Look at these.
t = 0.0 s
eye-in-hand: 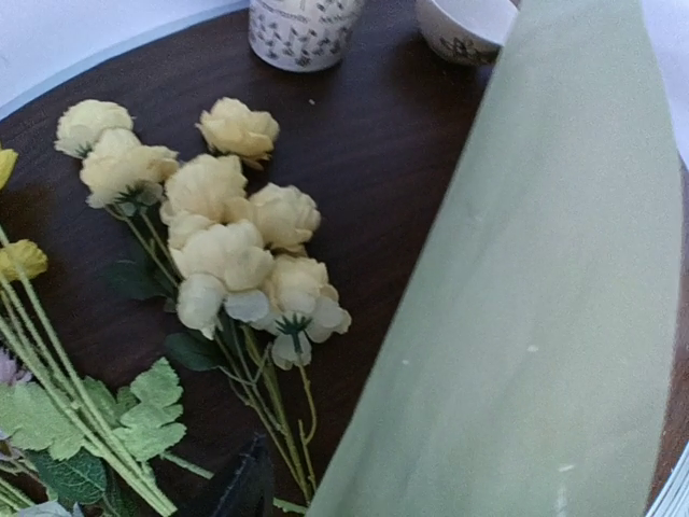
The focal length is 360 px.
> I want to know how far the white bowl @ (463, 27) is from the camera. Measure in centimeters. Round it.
25
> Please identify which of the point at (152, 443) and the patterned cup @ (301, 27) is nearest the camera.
point at (152, 443)
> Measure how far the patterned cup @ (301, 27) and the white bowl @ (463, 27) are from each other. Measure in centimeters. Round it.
14
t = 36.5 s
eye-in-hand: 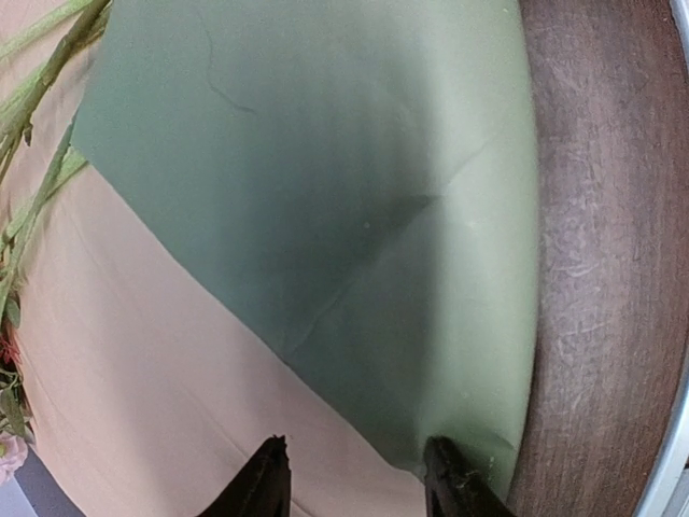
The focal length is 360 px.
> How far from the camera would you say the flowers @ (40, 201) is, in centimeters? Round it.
13
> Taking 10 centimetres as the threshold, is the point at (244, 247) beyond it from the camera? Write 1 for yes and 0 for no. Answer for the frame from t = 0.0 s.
1
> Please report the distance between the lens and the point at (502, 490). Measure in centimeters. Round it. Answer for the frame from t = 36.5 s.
9
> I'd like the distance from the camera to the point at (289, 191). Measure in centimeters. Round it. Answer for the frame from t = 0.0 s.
21
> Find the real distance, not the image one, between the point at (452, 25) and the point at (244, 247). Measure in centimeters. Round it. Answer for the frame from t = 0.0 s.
26
